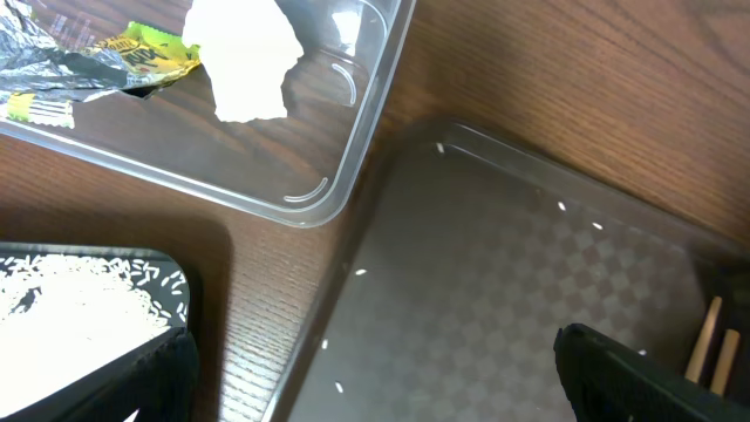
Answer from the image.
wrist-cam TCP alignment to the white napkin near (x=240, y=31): left: 80 mm; up: 70 mm
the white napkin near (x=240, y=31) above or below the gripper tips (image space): above
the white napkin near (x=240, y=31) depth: 221 mm
